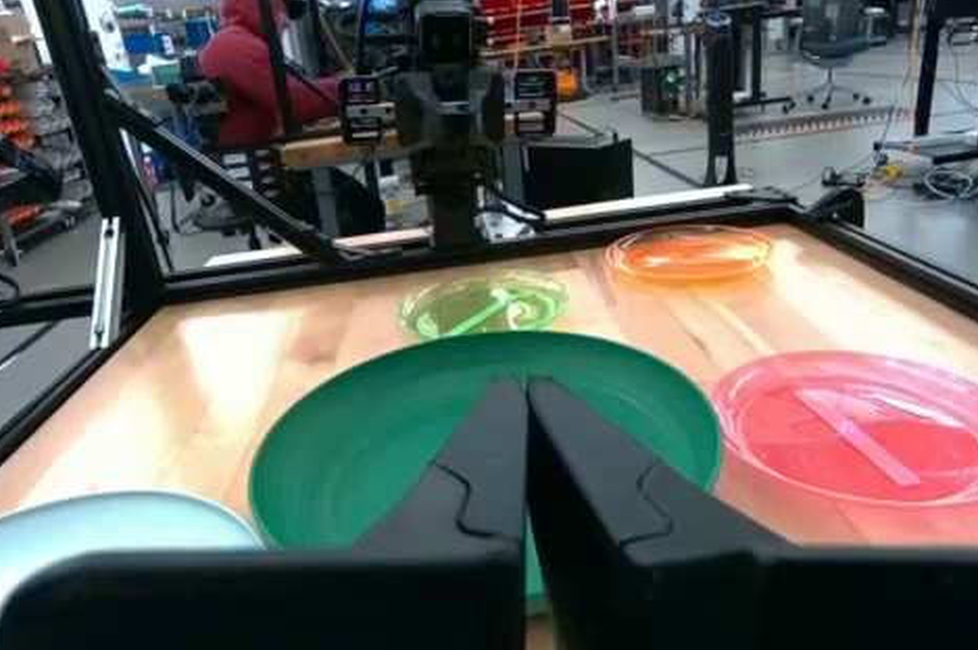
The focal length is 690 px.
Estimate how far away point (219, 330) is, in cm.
66.3
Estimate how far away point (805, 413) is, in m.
0.396
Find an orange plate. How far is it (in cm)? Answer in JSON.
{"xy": [687, 253], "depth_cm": 66.7}
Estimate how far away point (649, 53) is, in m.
4.676
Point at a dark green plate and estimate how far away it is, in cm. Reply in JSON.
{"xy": [353, 442], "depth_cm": 40.9}
